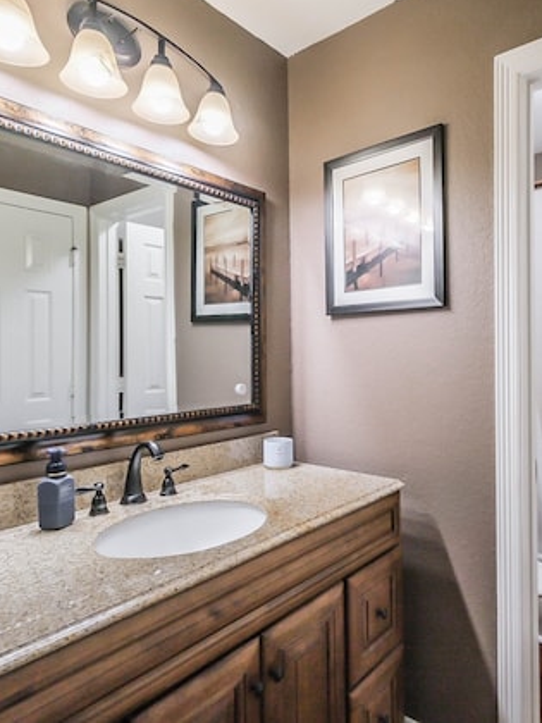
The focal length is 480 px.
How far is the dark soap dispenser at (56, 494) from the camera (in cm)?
107.8
